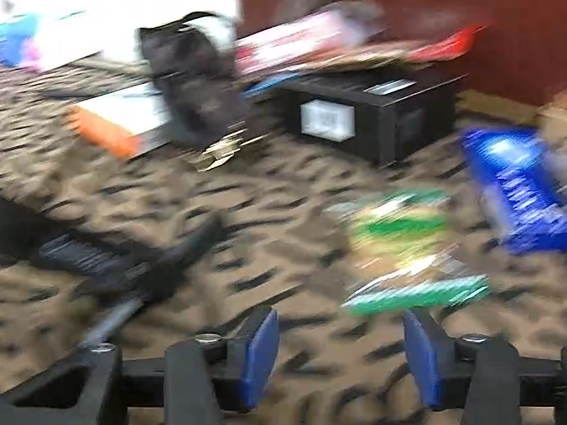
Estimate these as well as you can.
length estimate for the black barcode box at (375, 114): 5 in
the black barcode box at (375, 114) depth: 12 in
